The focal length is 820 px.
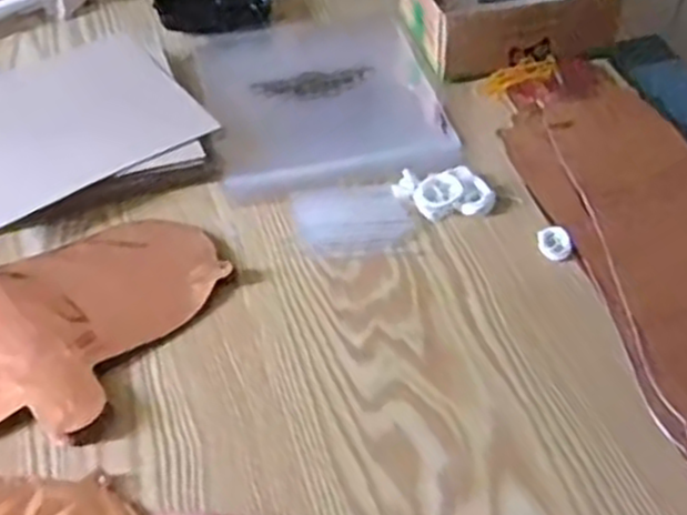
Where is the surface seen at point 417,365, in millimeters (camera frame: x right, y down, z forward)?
(52, 74, 560)

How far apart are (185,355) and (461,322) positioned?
0.19m

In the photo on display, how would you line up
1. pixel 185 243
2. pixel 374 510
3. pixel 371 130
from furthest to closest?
1. pixel 371 130
2. pixel 185 243
3. pixel 374 510

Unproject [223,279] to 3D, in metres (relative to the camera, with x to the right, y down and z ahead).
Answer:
(-0.085, 0.016, 0.604)

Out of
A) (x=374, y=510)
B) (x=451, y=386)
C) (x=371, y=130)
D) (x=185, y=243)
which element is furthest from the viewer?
(x=371, y=130)

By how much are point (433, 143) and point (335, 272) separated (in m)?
0.16

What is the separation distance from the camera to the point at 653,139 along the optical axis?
2.270 ft

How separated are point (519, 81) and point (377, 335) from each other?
31.5cm

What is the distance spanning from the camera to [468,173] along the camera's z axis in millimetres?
660

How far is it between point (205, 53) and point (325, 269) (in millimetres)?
282

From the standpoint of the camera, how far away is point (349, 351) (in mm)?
572

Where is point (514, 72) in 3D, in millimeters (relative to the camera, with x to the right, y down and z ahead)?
(161, -174, 760)

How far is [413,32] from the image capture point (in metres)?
0.79

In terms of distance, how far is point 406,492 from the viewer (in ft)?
1.63

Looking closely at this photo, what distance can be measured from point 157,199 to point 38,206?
0.09 m

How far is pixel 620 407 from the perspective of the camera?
53.1 centimetres

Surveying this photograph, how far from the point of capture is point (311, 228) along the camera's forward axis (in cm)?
64.5

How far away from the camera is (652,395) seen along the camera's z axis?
1.745ft

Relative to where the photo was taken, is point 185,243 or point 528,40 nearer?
point 185,243

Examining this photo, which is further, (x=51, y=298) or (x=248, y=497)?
(x=51, y=298)

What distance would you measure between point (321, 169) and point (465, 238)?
139mm

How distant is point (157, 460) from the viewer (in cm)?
51.7

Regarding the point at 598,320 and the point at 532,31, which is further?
the point at 532,31
